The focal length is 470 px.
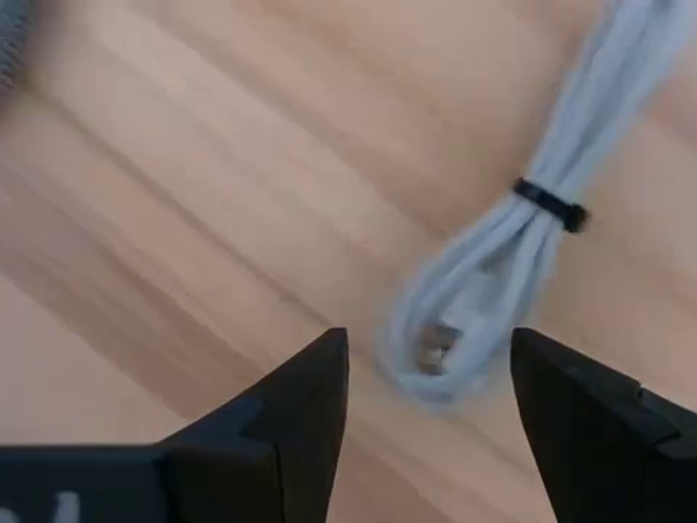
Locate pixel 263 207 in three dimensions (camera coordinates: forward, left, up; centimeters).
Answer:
(13.5, 2.3, 1.5)

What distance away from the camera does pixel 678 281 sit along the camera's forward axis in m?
0.115

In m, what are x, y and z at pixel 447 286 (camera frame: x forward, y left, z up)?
(0.118, -0.025, -0.006)

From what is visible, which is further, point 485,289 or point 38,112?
point 38,112

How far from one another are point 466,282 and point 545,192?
2.9 cm

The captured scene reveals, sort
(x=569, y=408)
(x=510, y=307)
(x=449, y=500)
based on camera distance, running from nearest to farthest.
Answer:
1. (x=569, y=408)
2. (x=510, y=307)
3. (x=449, y=500)

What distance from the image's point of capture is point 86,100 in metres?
0.142

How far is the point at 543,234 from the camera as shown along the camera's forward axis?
0.108m

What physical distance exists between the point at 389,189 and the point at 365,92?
2.6cm

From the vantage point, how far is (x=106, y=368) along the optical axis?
152 millimetres

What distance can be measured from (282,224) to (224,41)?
0.170ft

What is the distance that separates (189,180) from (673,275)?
13.4 cm

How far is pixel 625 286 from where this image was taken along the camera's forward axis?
118mm

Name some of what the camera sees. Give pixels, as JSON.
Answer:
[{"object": "silver bundled USB-C cable", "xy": [510, 254]}]

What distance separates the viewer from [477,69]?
0.391 feet

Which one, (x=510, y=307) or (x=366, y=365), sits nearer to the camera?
(x=510, y=307)

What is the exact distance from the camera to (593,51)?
0.358 ft

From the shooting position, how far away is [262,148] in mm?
133
